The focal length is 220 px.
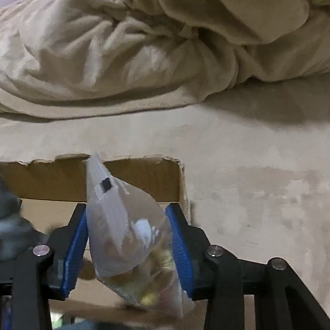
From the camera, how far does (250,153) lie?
0.811 ft

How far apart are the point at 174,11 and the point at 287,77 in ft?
0.703

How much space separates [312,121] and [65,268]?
13.03 inches

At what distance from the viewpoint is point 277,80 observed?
314 millimetres

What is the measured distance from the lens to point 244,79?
0.307m

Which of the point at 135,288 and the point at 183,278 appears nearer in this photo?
the point at 183,278

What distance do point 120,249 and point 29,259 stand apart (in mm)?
44

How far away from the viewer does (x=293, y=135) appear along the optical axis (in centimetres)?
25.3

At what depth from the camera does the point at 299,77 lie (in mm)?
323

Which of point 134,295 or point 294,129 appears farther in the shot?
point 294,129

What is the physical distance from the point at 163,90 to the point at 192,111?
52mm

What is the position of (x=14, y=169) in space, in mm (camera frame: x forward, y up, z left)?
(191, -6, 155)

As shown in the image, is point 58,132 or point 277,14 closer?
point 277,14

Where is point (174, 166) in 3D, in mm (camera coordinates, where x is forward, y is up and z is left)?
(178, -1, -7)

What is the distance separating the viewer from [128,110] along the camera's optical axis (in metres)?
0.317

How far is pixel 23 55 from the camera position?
282 millimetres

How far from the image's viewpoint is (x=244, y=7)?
19.1 centimetres
